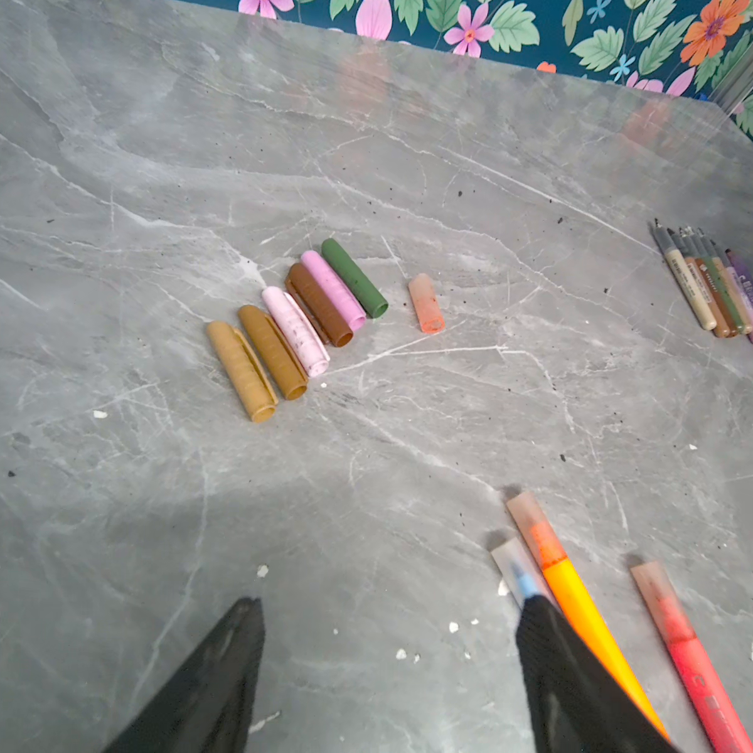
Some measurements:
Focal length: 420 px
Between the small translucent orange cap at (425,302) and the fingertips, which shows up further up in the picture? The small translucent orange cap at (425,302) is further up in the picture.
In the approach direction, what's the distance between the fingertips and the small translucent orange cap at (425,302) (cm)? It's 20.8 centimeters.
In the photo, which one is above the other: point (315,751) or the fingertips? In the photo, the fingertips are above point (315,751).
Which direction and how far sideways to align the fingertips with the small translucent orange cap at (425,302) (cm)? About 2.3 centimeters to the right, I think.
